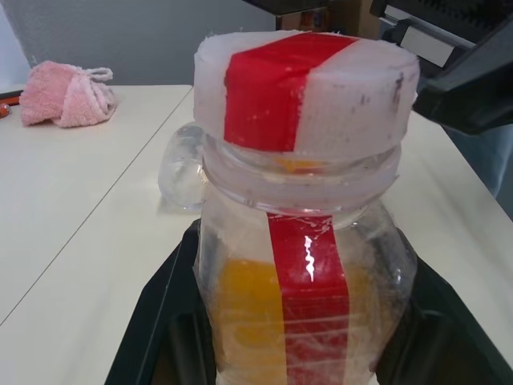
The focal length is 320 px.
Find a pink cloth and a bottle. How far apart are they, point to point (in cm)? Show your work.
Pink cloth: pixel (62, 94), depth ≈ 46.6 cm
Bottle: pixel (278, 212), depth ≈ 5.9 cm
Difference across the image ≈ 32.8 cm
Depth difference = 46.6 - 5.9 = 40.7 cm
Straight-line distance = √(difference across the image² + depth difference²) = √(32.8² + 40.7²) = 52.3 cm
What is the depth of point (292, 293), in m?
0.056
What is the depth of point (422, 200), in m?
0.309
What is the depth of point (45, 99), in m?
0.473
